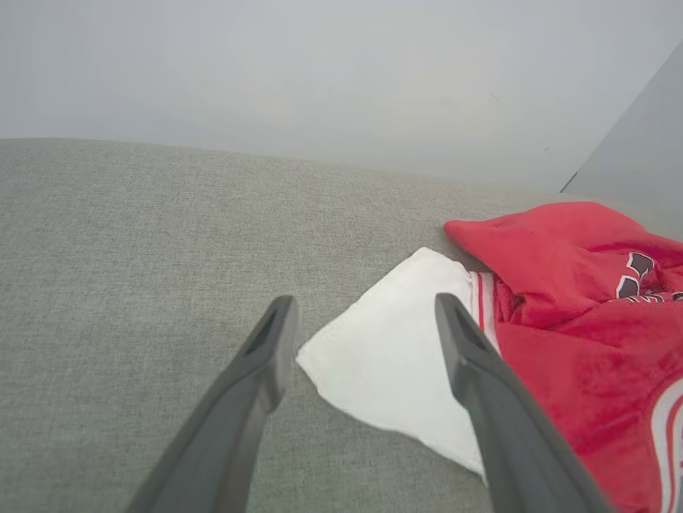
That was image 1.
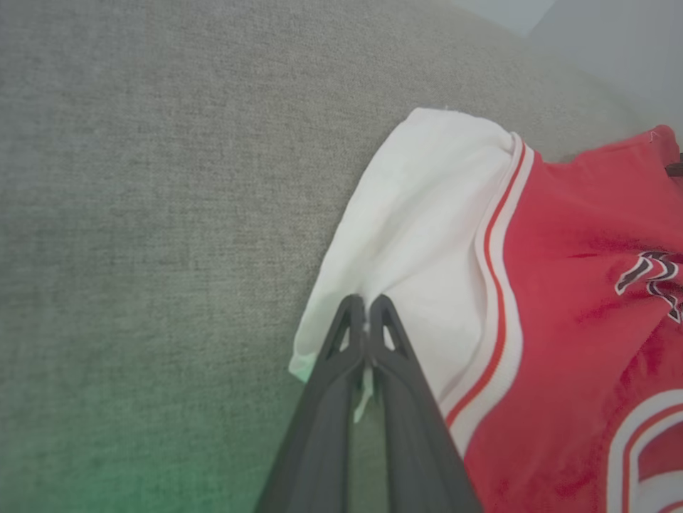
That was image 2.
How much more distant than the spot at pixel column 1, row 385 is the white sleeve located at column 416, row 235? 4 cm
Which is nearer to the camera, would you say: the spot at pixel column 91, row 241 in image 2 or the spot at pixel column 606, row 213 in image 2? the spot at pixel column 91, row 241 in image 2
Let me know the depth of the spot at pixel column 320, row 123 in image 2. 15 cm
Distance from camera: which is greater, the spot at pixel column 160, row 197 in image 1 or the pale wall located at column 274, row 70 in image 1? the pale wall located at column 274, row 70 in image 1
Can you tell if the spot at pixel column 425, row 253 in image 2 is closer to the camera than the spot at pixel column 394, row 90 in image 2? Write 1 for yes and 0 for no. 1
